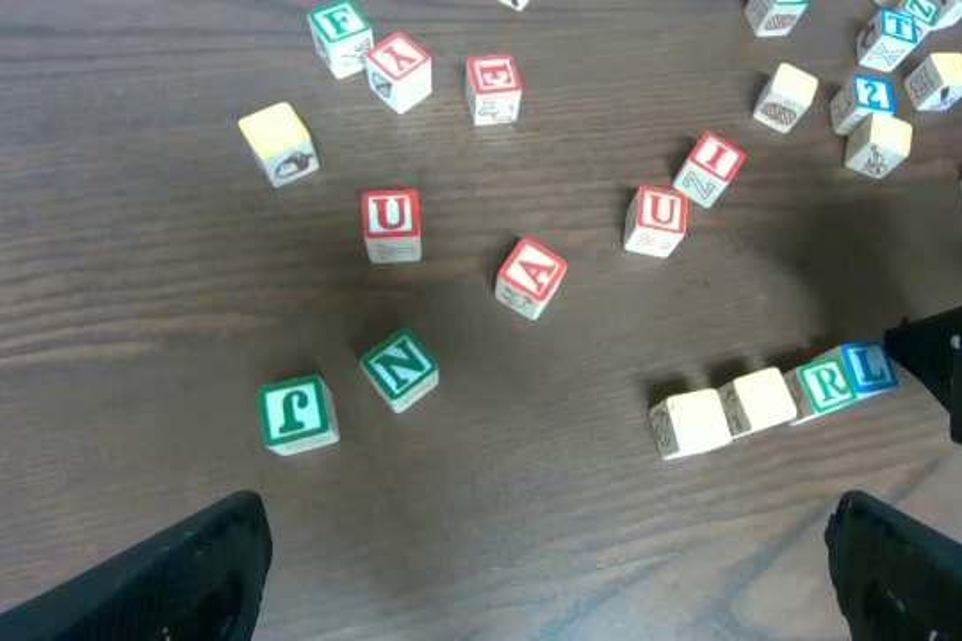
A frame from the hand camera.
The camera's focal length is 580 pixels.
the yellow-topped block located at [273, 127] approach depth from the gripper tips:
26.8 cm
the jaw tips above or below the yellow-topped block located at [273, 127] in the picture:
Below
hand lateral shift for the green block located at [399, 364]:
Left: 7.1 cm
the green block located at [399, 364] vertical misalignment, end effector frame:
Down: 7.4 cm
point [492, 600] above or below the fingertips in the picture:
Below
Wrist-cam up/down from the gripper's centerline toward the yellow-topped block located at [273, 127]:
Up
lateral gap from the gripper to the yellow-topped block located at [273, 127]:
Left: 15.2 cm
